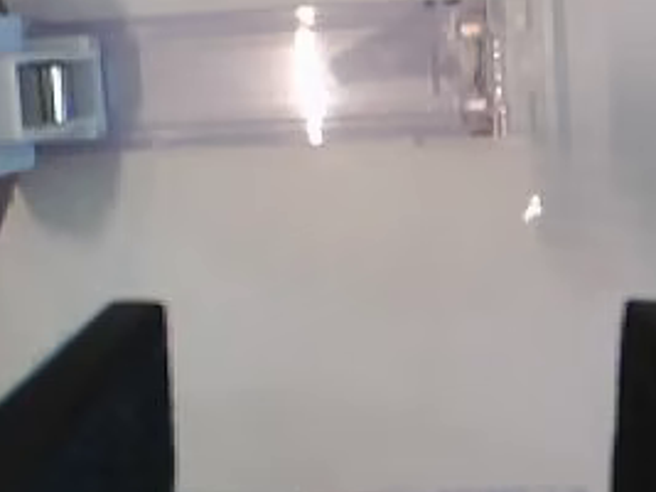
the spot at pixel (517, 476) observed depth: 31 cm.
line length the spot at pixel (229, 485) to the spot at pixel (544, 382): 9 cm.
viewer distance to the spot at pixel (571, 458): 30 cm.
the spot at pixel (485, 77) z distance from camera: 29 cm.
